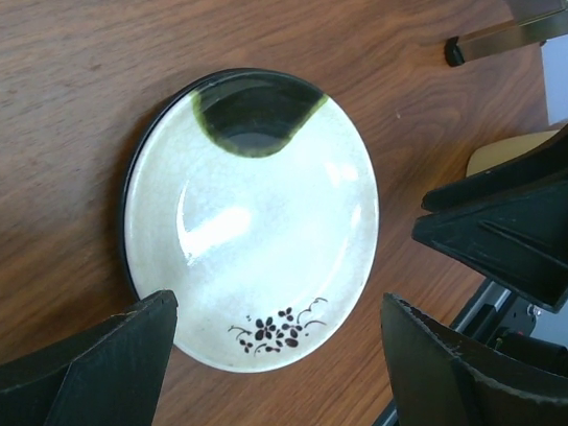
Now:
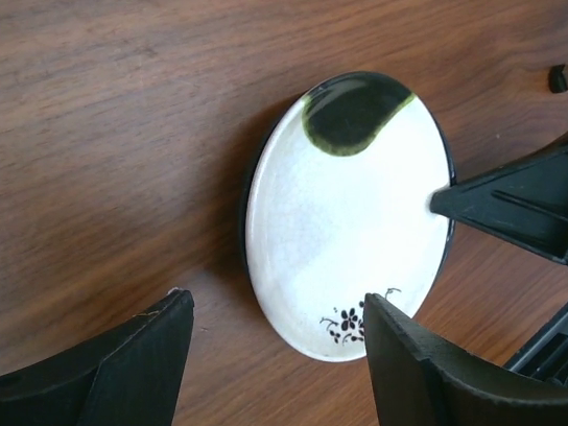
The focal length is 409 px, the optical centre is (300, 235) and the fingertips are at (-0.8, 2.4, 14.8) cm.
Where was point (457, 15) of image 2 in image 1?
out of view
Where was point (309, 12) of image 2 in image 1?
out of view
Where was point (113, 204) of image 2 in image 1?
out of view
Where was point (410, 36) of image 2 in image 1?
[285, 15]
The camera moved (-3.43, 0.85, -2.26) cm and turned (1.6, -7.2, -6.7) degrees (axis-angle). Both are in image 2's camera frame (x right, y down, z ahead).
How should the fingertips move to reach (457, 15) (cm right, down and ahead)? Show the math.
In image 1: out of view, so can't triangulate
Depth by eye: about 27.1 cm
Right of the camera: about 10.6 cm
Down from the camera: about -14.8 cm
Offset = (right, down, depth) - fingertips = (10.6, -14.8, 27.1) - (-0.8, 2.4, 14.8) = (11.4, -17.2, 12.3) cm
Between the fingers? no
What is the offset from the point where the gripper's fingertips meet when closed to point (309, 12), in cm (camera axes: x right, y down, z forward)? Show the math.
In image 1: out of view, so can't triangulate
Depth by eye: about 21.2 cm
Right of the camera = (x - centre x) * depth / focal length = (309 - 300) * 21.2 / 409 = 0.5 cm
Down from the camera = (y - centre y) * depth / focal length = (12 - 235) * 21.2 / 409 = -11.6 cm
Offset = (right, down, depth) - fingertips = (0.5, -11.6, 21.2) - (-0.8, 2.4, 14.8) = (1.3, -14.0, 6.4) cm
Between the fingers? no
